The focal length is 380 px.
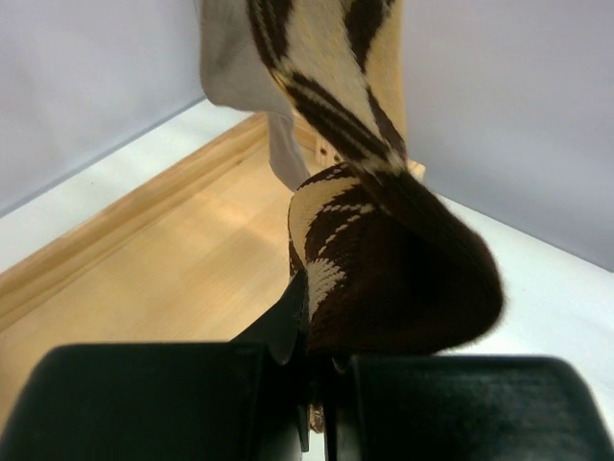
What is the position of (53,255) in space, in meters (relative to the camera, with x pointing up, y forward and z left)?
(-0.024, 0.361, 0.252)

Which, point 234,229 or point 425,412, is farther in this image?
point 234,229

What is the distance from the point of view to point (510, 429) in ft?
0.097

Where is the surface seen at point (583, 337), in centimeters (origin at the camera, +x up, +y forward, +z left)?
(-10.4, 36.1, -26.5)

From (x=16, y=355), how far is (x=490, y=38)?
0.557 m

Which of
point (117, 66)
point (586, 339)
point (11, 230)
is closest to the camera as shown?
point (586, 339)

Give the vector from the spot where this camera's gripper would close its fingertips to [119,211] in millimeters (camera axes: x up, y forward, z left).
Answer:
(40, 247, 206)

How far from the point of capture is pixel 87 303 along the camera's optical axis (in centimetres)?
37.3

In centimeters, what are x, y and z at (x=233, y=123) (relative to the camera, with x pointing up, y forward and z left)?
(17.0, 59.1, 12.4)

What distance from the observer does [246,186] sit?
487 mm

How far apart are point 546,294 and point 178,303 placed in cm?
38.2

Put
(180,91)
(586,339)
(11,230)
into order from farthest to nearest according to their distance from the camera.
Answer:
(180,91) > (11,230) > (586,339)

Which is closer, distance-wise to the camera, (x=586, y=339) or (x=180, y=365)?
(x=180, y=365)

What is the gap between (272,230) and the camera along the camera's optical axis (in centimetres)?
44.0

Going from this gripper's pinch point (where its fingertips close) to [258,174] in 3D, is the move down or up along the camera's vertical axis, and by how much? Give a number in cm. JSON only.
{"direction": "up", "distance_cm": 9.5}

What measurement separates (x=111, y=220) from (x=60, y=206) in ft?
0.433

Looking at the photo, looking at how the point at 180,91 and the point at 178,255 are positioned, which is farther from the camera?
the point at 180,91

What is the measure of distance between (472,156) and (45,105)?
1.792 feet

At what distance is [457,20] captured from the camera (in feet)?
1.302

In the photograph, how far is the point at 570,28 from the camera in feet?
1.133

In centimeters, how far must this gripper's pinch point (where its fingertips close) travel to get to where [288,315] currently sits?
5.2

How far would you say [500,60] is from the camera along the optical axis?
1.296 ft

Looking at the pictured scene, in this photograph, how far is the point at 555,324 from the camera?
0.370 metres

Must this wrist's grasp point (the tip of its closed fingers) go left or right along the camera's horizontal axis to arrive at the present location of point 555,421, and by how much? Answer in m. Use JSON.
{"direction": "right", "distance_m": 0.019}

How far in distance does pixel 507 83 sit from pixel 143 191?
0.418 metres

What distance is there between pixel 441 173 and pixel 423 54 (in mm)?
161

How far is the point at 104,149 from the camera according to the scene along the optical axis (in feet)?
1.808
